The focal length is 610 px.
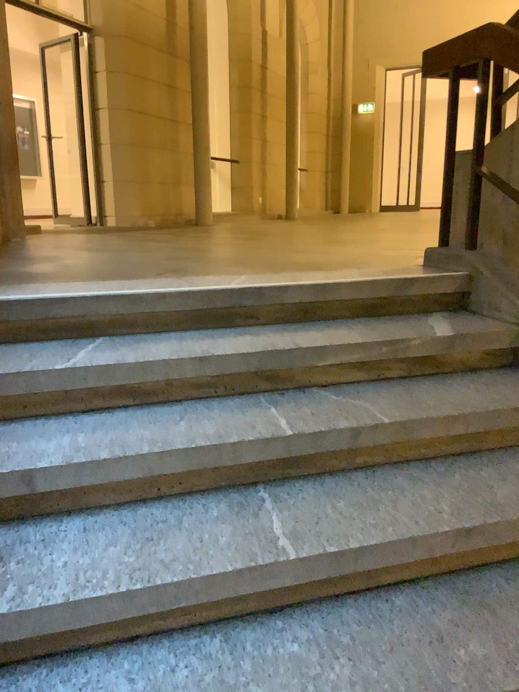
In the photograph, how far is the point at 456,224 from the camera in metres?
2.70

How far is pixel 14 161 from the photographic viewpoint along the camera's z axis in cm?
431

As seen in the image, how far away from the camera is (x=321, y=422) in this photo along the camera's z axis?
1704 millimetres

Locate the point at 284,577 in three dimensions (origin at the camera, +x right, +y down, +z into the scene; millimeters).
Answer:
(54, 511, 1350)

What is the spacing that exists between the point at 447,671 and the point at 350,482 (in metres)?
0.56

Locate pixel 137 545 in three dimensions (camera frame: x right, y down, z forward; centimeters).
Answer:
(-27, 45, 138)

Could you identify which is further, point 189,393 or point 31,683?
point 189,393

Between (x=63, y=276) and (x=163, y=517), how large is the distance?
126cm

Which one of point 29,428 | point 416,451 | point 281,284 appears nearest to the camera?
point 29,428

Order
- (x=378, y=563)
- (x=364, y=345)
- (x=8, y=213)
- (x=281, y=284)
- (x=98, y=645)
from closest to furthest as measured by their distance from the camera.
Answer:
(x=98, y=645)
(x=378, y=563)
(x=364, y=345)
(x=281, y=284)
(x=8, y=213)

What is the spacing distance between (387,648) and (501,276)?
157 cm

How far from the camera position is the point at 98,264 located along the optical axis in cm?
277

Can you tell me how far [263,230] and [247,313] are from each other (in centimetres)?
280

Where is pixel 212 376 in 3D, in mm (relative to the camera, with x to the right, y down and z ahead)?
(-147, 95, 1900)

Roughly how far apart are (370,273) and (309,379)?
28.0 inches

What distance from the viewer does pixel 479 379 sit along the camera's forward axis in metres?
2.09

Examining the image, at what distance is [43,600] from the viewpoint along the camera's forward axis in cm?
120

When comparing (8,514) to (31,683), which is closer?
(31,683)

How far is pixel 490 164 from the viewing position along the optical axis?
2.59 metres

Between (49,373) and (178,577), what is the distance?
0.74 metres

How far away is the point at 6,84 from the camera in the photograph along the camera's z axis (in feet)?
13.9

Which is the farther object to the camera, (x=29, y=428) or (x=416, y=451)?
(x=416, y=451)

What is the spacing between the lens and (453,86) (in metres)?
2.51
